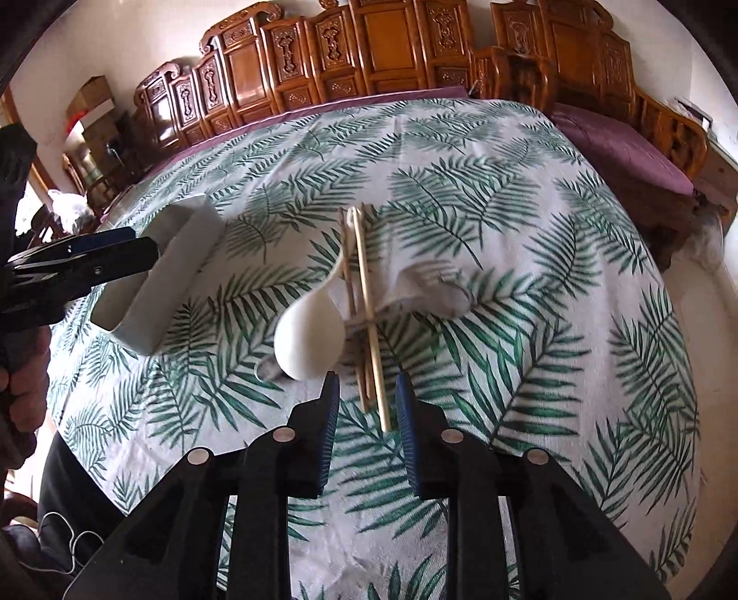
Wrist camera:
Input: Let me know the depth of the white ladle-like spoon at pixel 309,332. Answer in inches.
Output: Maybe 7 inches.
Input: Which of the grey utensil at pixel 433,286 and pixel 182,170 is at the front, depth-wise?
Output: The grey utensil at pixel 433,286 is the nearer one.
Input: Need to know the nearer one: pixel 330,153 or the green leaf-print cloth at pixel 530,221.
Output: The green leaf-print cloth at pixel 530,221, it seems.
